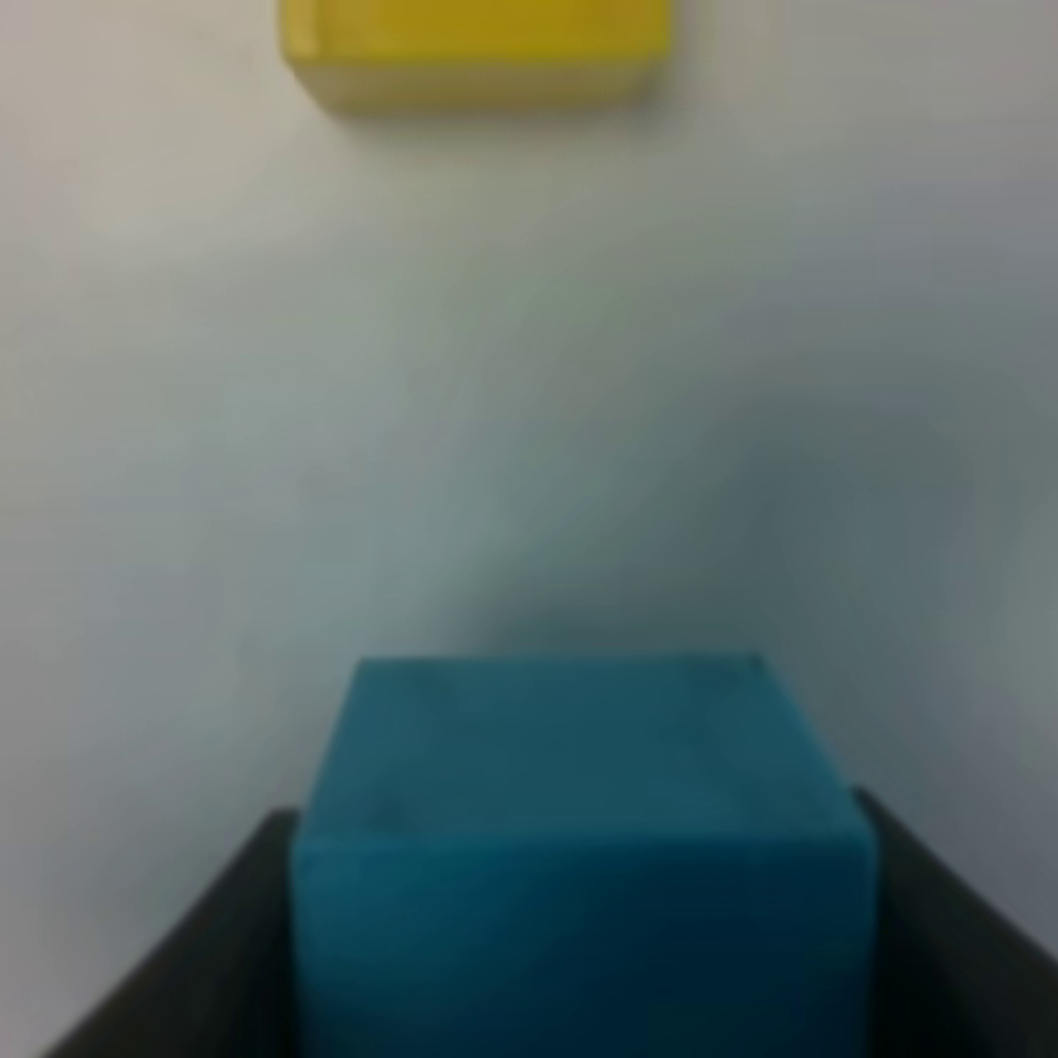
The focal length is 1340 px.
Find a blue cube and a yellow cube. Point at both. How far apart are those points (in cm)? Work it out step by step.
Blue cube: pixel (581, 848), depth ≈ 10.8 cm
Yellow cube: pixel (481, 49), depth ≈ 14.1 cm
Offset across the image ≈ 7.6 cm
Depth offset = 14.1 - 10.8 = 3.3 cm
Straight-line distance = sqrt(offset across the image^2 + depth offset^2) = sqrt(7.6^2 + 3.3^2) = 8.3 cm
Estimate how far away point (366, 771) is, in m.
0.120
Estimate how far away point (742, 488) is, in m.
0.183
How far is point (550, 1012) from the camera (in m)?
0.110
